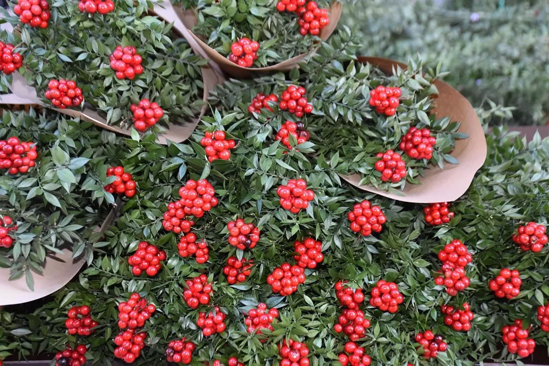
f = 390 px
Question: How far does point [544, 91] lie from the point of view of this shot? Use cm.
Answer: 57.0 centimeters

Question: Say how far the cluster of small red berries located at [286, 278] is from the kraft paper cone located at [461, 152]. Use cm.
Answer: 29.4 centimeters

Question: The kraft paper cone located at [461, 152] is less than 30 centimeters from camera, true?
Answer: nope

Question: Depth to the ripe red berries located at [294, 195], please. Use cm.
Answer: 46.0 centimeters

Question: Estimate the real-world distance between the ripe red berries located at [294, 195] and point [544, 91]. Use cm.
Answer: 41.5 centimeters

